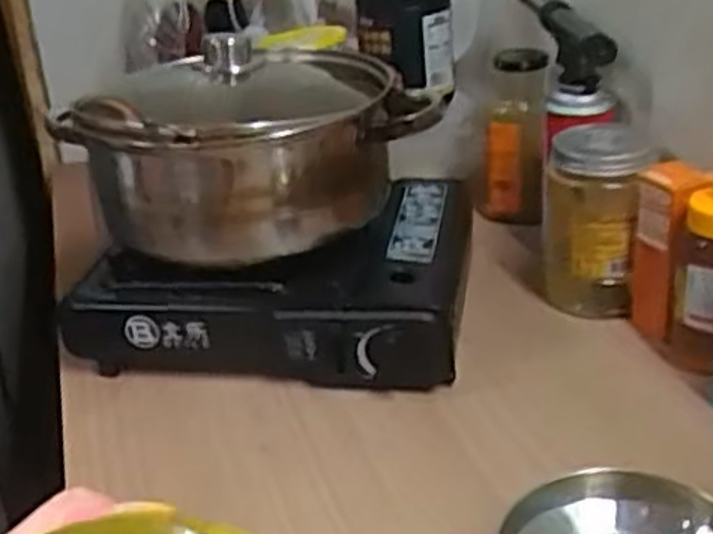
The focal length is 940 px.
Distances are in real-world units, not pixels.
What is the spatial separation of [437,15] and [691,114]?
0.305 m

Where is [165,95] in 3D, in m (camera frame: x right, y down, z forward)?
(-0.161, -0.145, 0.790)

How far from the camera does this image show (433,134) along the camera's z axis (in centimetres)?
108.0

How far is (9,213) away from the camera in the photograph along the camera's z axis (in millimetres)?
1388

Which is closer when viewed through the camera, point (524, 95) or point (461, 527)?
point (461, 527)

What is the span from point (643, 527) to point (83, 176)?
1.002 m

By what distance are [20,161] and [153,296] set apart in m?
0.694

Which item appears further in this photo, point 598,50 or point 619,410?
point 598,50

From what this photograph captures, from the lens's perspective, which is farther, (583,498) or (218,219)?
(218,219)

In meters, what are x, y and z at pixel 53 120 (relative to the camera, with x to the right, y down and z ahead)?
(-0.268, -0.130, 0.824)

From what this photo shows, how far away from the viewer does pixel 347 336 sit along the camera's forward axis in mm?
737

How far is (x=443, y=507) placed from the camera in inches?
24.93

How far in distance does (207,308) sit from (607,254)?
0.346 metres

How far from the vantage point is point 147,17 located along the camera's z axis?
100.8cm

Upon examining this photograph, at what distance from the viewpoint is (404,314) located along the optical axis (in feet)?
2.378

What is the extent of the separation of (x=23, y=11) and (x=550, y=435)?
38.15 inches

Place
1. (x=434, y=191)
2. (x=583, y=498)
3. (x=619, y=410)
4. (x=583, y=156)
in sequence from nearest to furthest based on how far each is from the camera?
(x=583, y=498)
(x=619, y=410)
(x=583, y=156)
(x=434, y=191)

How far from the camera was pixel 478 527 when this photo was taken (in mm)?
604

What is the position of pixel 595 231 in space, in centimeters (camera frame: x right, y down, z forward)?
(20.4, -3.0, 81.3)

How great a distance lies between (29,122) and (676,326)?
0.967 m

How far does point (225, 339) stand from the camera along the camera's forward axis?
0.778m

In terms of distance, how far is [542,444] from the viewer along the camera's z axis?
0.680m

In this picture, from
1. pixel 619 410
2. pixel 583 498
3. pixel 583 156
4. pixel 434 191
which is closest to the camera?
pixel 583 498
